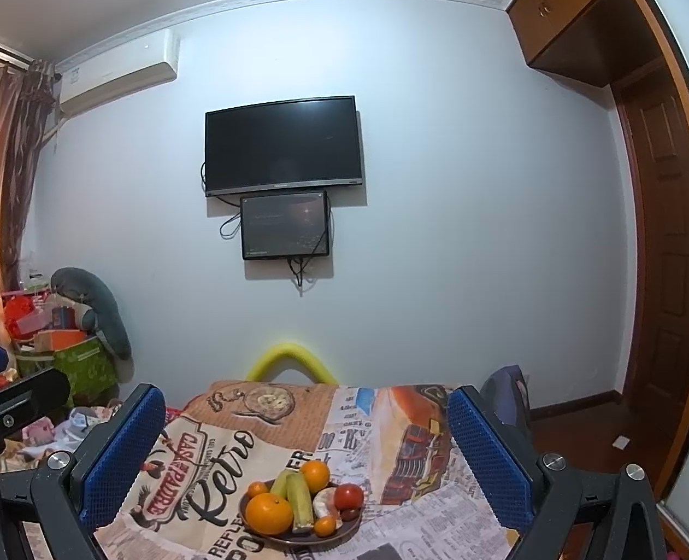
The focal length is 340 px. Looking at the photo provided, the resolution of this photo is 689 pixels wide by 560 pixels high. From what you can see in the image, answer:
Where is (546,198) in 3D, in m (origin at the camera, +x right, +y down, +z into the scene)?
(1.087, -0.439, 1.536)

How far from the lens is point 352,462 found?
60.3 centimetres

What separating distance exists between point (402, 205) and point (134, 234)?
136.4cm

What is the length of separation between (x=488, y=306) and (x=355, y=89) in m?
1.240

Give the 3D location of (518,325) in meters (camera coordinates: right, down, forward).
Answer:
(0.910, 0.224, 1.585)

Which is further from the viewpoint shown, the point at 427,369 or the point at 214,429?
the point at 427,369

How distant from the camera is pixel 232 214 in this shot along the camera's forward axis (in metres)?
1.521

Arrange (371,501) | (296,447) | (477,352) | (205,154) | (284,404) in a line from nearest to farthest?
(371,501) < (296,447) < (284,404) < (205,154) < (477,352)

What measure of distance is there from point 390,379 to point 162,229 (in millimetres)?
1366

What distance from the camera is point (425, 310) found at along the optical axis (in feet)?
5.143

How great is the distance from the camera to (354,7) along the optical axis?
1432 millimetres

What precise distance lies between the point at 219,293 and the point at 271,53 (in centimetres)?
128.5

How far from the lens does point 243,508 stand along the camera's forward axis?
42.4cm

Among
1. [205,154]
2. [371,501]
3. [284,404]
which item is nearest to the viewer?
[371,501]

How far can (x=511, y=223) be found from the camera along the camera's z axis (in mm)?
1544

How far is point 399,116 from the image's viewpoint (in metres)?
1.495

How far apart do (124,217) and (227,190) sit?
2.093ft

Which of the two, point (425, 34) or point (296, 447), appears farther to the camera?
point (425, 34)

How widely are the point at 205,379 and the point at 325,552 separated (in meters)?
1.405

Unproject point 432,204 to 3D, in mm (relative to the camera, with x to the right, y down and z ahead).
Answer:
(417, -352, 1530)

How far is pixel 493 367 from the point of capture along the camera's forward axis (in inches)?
63.02

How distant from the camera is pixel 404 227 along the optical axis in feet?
5.043
